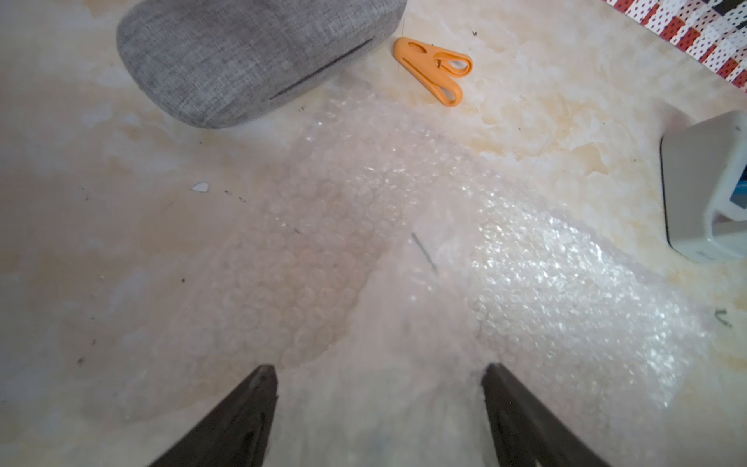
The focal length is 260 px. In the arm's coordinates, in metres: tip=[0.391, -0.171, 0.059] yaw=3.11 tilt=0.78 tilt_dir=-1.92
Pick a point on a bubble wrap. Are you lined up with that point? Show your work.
Bubble wrap: pixel (323, 295)
Spot straight below the gripper: (351, 357)
Error right in the image: about -0.016 m
Error up in the image: about 0.029 m
Image right, in the arm's axes = (cos(yaw), sin(yaw)) = (cos(3.11), sin(3.11)) = (-1.000, 0.032)
Image up, in the arm's axes = (-sin(yaw), cos(yaw)) = (-0.032, -1.000)
Move = error right * image right + error up * image up = -0.016 * (-1.000, 0.032) + 0.029 * (-0.032, -1.000) = (0.015, -0.030) m
Goal = tip + move = (0.391, -0.171) + (0.015, -0.030) = (0.406, -0.201) m
Distance to move = sqrt(0.015^2 + (-0.030)^2) = 0.034 m
Lined up (within 0.02 m)? 0.034 >= 0.02, so no
